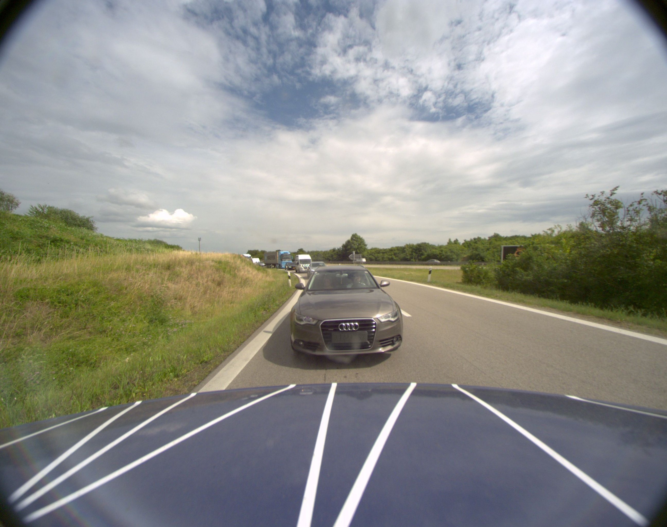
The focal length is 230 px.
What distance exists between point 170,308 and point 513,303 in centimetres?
1172

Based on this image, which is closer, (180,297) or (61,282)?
(61,282)

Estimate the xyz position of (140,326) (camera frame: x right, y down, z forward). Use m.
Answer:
(-5.07, 1.56, 6.10)

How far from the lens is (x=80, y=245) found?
14.1 m

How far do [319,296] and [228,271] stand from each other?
13853 millimetres

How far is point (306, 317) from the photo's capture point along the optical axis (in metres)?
3.63

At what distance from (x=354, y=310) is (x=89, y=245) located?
18.6 meters

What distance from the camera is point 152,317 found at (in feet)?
20.7

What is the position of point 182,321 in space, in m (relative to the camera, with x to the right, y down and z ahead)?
(-4.84, 1.77, 7.43)

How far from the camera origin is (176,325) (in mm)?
7013

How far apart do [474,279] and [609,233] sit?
1119 cm

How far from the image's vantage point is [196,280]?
12478 mm

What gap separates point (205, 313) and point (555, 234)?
822 inches

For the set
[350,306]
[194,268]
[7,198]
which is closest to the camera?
[350,306]

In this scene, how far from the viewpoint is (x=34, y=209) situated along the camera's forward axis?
42.3m

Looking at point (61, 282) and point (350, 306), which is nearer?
point (350, 306)

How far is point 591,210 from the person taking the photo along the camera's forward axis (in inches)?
381

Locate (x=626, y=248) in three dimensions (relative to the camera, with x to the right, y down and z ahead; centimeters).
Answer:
(1129, -68, 906)

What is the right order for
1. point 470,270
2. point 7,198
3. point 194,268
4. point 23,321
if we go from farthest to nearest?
point 7,198
point 470,270
point 194,268
point 23,321

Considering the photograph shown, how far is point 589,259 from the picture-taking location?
10236mm

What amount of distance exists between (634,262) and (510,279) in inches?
311

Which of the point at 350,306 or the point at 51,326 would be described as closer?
the point at 350,306

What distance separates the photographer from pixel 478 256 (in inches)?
2358
